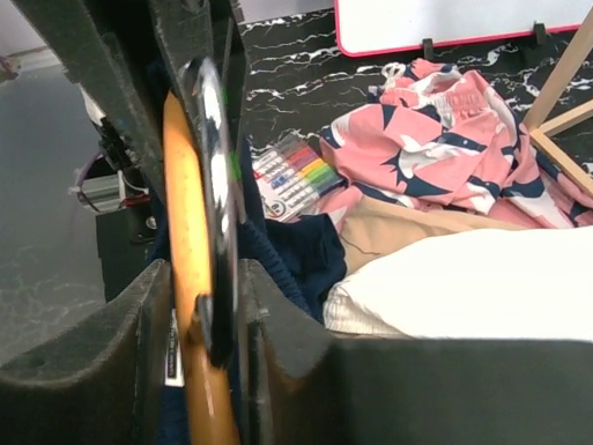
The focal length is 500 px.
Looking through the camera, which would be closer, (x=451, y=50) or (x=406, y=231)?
(x=406, y=231)

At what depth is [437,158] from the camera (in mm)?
622

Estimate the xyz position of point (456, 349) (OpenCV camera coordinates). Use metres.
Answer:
(0.011, 0.009, 0.036)

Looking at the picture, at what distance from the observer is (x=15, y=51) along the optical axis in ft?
2.549

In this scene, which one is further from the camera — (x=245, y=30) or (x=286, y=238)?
(x=245, y=30)

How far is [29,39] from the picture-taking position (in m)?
0.767

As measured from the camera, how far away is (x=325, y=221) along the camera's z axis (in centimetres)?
56.6

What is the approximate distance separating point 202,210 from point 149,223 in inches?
19.97

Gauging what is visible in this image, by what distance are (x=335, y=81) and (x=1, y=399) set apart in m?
0.751

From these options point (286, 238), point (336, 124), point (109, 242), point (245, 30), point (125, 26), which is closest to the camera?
point (125, 26)

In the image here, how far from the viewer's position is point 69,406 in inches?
2.03

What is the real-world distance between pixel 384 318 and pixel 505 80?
44.0cm

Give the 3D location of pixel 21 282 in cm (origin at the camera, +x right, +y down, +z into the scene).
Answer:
(-34.6, 7.6, 59.0)

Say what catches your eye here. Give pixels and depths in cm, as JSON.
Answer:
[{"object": "metal hook", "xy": [213, 170], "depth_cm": 15.1}, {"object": "marker pack", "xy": [294, 176], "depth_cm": 65.5}, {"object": "white cloth", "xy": [525, 286], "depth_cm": 53.3}, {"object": "pink star-print garment", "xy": [444, 147], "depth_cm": 62.4}]

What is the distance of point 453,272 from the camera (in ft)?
1.770

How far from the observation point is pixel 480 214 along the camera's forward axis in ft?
2.028

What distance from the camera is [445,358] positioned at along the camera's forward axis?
0.115 feet

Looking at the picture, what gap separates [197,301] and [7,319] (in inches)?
21.83
